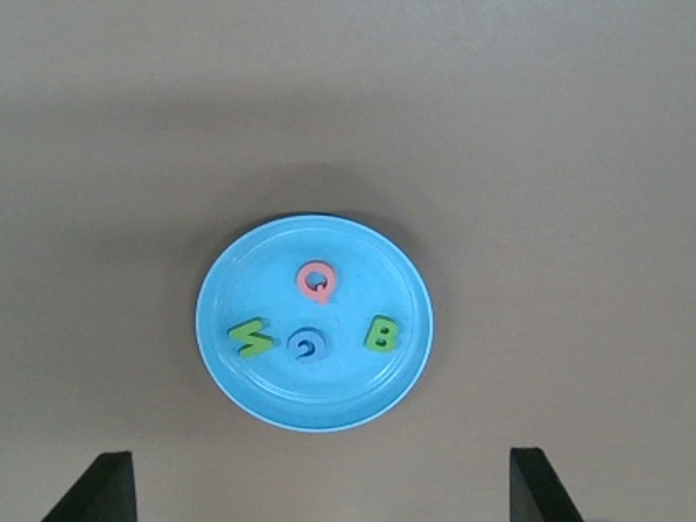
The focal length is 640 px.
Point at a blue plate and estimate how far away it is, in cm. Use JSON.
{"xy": [315, 312], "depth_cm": 55.0}
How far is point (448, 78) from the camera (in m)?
0.497
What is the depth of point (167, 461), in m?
0.596
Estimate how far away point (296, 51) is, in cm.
49.2
